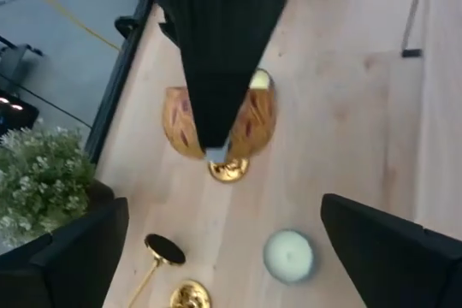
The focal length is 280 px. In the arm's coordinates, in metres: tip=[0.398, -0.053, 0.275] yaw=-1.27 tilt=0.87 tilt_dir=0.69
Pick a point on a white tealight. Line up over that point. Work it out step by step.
White tealight: pixel (289, 255)
Going straight down, the gripper lands at: (296, 258)
Gap right in the picture ≈ -0.006 m
Gap up in the picture ≈ 0.003 m
Picture right, in the arm's axes = (cos(yaw), sin(yaw)) = (cos(-1.27), sin(-1.27)) = (0.296, -0.955)
Picture up, in the arm's axes = (-sin(yaw), cos(yaw)) = (0.955, 0.296)
Move = gap right × picture right + gap up × picture up = -0.006 × (0.296, -0.955) + 0.003 × (0.955, 0.296) = (0.001, 0.007) m
Goal = tip + move = (0.398, -0.053) + (0.001, 0.007) = (0.399, -0.046) m
Distance to move = √(0.001² + 0.007²) = 0.007 m
Lined up before the move (within 0.02 m)? 0.007 < 0.02, so yes
